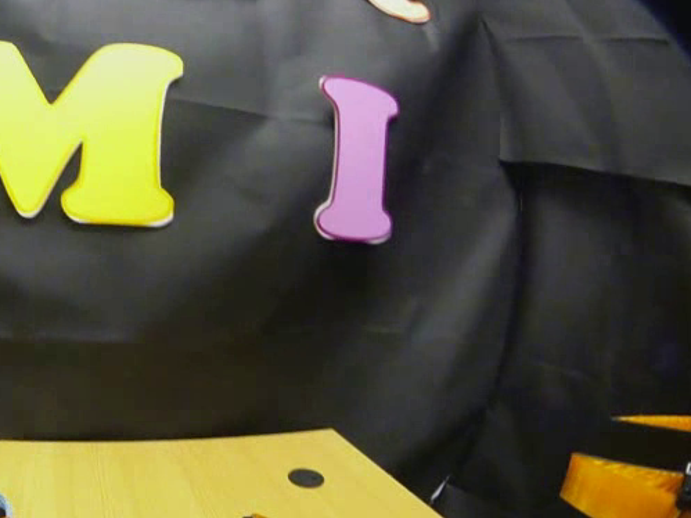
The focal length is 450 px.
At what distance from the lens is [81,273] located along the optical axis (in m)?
0.465

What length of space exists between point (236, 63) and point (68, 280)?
41.5cm

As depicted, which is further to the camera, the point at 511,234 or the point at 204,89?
the point at 511,234

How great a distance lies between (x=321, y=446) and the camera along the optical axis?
63.8cm

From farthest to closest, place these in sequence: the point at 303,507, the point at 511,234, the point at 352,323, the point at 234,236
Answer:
the point at 511,234 → the point at 352,323 → the point at 234,236 → the point at 303,507

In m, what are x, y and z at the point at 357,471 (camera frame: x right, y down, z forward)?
(0.043, 0.338, 0.578)

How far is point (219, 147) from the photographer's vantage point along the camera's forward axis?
1.811 feet

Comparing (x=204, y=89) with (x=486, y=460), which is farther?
(x=486, y=460)

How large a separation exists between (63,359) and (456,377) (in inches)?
28.31

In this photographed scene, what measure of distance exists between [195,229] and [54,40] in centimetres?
35.3

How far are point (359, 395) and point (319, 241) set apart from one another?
30.8cm

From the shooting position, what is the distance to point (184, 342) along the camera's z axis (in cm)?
55.2

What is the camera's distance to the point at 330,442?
657 millimetres

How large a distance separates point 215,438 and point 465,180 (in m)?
0.681

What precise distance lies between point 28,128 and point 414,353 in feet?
2.380

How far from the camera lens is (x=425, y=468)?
0.865 m

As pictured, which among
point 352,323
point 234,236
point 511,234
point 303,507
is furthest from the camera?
point 511,234

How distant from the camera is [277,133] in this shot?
59.6 cm

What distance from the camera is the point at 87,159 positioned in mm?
459

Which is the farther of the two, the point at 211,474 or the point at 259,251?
the point at 259,251

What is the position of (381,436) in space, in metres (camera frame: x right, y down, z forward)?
(0.092, 0.367, 0.781)

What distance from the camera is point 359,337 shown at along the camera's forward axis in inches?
28.09

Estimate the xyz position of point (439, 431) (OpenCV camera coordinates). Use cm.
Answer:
(22.7, 38.0, 85.5)
